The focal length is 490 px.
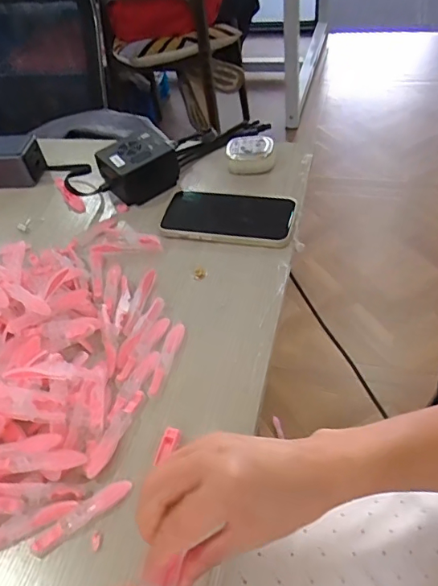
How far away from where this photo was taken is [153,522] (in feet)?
0.886

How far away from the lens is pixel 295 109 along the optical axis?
2.100 meters

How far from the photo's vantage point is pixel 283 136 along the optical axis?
2.070 metres

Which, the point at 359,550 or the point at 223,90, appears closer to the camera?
the point at 359,550

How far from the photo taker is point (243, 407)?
416 millimetres

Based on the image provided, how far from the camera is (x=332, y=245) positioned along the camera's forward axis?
1534 millimetres

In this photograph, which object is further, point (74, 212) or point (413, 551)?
point (74, 212)

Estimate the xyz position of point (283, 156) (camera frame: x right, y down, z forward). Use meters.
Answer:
(0.079, -0.167, 0.603)

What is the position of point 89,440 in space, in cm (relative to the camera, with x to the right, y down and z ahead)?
(-10.2, 11.6, 38.5)

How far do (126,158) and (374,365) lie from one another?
0.966m

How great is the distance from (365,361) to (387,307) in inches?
6.60

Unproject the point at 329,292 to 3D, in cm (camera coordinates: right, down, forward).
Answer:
(29.9, -0.1, 134.5)

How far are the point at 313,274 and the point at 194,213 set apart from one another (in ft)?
2.887

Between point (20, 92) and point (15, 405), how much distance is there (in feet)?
5.383

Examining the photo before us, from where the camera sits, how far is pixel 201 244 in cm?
52.0

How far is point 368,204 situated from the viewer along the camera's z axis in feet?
5.639

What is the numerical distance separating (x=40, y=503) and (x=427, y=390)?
114.0cm

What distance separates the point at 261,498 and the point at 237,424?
13.3cm

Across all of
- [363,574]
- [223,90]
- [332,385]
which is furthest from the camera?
[223,90]

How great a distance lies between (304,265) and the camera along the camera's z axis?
1369mm

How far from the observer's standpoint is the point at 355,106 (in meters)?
2.243

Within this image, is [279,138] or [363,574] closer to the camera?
[363,574]

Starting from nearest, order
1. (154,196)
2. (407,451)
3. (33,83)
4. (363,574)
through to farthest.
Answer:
1. (407,451)
2. (363,574)
3. (154,196)
4. (33,83)
